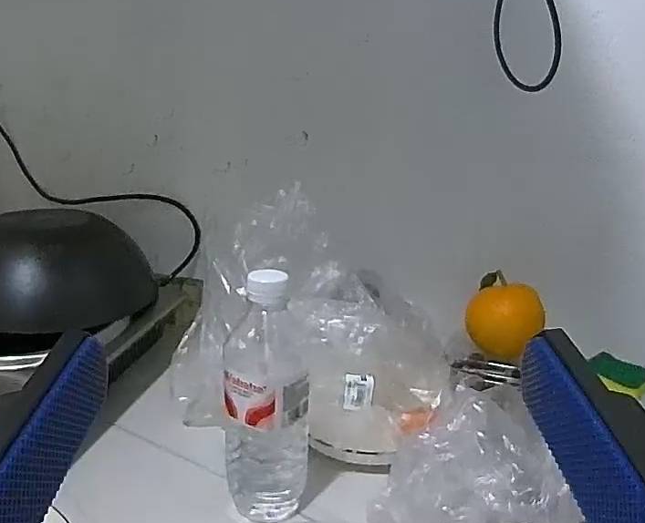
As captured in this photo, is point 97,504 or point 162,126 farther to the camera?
point 162,126

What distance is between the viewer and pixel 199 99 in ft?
2.451

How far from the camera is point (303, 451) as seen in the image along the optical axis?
0.459m

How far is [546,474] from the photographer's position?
0.343m

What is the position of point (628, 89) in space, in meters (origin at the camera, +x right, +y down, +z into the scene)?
(0.388, -0.203, 0.608)

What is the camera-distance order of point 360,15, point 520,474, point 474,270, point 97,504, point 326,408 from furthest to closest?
point 474,270 → point 360,15 → point 326,408 → point 97,504 → point 520,474

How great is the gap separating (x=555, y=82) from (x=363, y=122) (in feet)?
0.828

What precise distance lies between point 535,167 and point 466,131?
0.100 metres

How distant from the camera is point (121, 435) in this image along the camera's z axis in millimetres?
570

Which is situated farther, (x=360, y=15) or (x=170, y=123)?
(x=170, y=123)

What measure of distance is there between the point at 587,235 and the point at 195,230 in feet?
1.787

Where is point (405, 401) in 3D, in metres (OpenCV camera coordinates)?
(0.080, 0.138, 0.532)

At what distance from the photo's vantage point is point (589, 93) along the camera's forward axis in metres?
0.622

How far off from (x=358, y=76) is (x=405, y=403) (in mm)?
407

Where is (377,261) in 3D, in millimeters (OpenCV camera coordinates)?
(73, 0, 752)

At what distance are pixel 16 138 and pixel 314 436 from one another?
27.87 inches

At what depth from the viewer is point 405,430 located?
1.708ft

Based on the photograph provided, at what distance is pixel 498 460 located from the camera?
14.19 inches

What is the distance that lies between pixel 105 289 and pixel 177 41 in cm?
36.1

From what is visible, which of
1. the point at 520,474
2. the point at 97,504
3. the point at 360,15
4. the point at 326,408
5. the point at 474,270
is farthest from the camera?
the point at 474,270

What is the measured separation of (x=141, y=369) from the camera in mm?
707

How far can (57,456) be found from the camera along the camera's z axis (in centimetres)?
8.9

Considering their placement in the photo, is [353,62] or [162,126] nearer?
[353,62]
